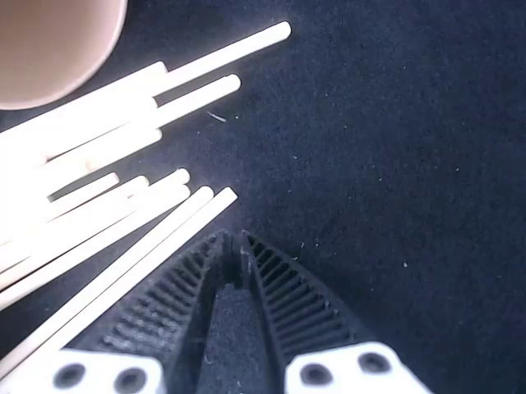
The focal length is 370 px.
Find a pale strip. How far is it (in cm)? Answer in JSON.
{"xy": [276, 33], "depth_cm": 13.8}
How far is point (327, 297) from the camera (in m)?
0.096
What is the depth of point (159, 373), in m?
0.071
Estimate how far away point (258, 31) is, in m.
0.140
